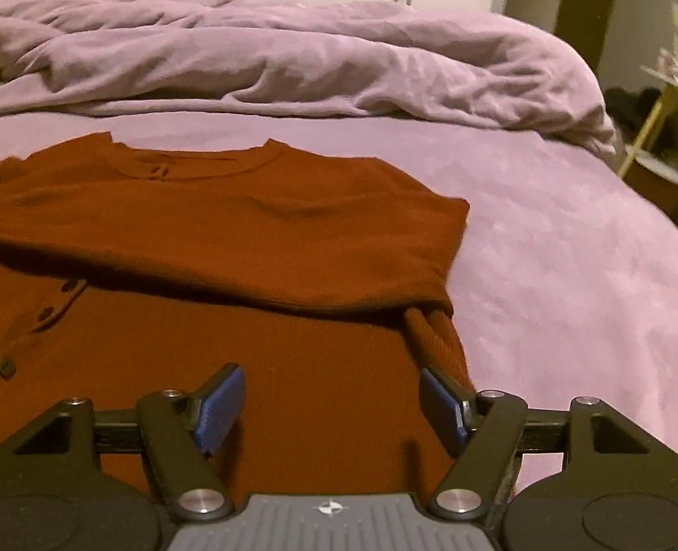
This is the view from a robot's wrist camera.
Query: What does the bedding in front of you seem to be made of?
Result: It looks like a soft, slightly fuzzy fabric, perhaps fleece or brushed cotton.
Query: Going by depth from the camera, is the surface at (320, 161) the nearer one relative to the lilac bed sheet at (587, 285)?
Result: no
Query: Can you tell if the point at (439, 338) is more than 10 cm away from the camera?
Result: yes
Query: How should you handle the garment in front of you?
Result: Pinch a fold of the fabric gently and lift slowly, so the knit doesn't stretch or snag.
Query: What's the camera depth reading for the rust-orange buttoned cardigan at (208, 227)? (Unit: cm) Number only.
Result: 28.6
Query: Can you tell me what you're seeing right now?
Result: A rust-orange buttoned top is laid out on a bed with lilac bedding, with a sleeve folded across its front and my two gripper fingers above it.
